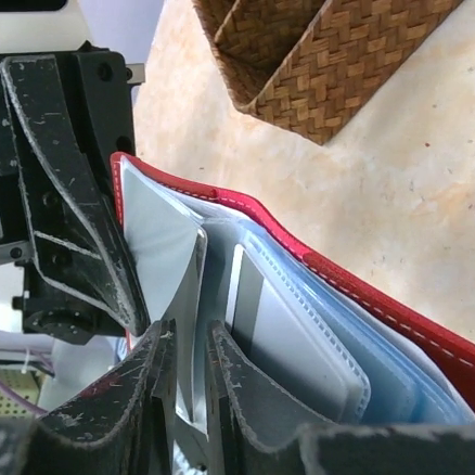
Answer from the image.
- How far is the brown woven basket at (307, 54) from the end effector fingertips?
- 8.3 inches.
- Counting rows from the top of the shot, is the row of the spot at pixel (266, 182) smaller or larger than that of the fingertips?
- Smaller.
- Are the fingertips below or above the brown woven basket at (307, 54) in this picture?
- Below.
